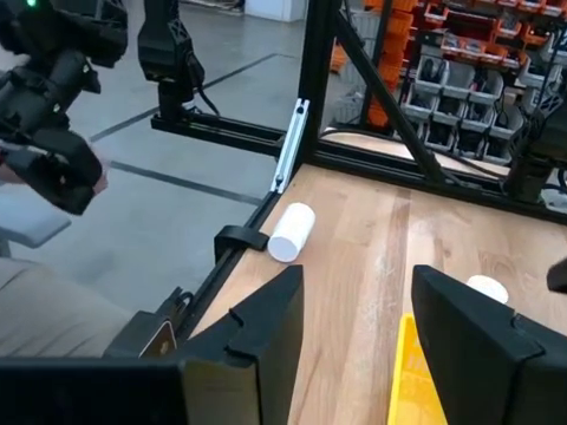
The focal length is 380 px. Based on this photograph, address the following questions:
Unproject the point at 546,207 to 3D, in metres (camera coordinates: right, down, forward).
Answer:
(0.409, -0.008, 0.556)

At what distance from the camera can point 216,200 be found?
6.729 ft

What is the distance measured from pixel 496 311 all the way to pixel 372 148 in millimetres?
655

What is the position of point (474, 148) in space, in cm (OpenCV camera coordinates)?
(106.8, -36.0, 204.2)

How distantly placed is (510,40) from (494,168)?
156.1 cm

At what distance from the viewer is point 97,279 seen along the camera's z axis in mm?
1532

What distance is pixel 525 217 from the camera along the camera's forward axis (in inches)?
22.18

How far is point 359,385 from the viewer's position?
1.038 ft

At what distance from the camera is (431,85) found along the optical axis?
1.945m

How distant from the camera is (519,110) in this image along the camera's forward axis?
1886 mm

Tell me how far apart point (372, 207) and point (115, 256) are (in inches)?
54.33

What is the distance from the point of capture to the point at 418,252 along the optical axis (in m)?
0.471

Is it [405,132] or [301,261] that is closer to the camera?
[301,261]

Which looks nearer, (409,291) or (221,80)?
(409,291)

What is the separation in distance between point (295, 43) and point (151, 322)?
5327 millimetres

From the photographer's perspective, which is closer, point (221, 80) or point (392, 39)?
point (392, 39)

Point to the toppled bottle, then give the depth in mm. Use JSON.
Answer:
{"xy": [292, 230], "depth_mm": 429}

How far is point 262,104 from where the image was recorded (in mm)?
3203
